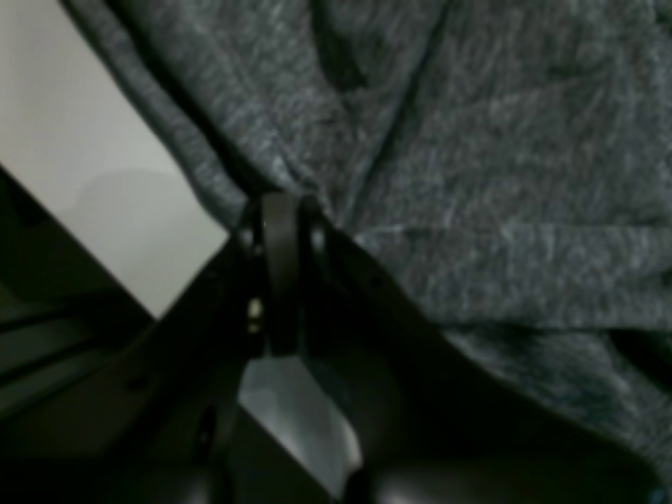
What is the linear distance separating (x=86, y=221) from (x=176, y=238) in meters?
0.031

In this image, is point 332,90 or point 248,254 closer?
point 248,254

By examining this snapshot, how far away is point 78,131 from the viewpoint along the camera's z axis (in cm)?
11.8

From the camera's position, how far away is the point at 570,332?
12.7 cm

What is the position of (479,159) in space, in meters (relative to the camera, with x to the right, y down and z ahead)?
(0.046, -0.030, 0.131)

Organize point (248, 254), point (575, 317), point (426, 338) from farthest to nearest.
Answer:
point (575, 317)
point (248, 254)
point (426, 338)

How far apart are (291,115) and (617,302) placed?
0.117 metres

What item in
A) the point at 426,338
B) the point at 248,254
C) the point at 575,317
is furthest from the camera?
the point at 575,317

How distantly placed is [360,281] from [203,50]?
0.088 m

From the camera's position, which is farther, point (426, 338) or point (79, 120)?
point (79, 120)

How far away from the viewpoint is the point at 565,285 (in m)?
0.124

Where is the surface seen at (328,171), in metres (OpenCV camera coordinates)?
(-0.003, -0.026, 0.126)

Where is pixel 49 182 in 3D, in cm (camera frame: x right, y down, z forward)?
(-9.5, -2.3, 11.8)

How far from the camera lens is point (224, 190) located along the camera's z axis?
117 millimetres

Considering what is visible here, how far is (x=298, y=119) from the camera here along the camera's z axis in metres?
0.126

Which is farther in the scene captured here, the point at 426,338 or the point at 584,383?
the point at 584,383

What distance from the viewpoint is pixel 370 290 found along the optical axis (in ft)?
0.261

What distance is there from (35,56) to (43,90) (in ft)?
0.039

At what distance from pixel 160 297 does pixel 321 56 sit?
9.7cm

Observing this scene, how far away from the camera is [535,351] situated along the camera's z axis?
0.128 meters

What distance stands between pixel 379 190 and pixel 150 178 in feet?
0.247

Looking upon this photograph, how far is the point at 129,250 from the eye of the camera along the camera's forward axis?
0.395 feet

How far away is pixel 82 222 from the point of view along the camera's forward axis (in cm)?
11.9
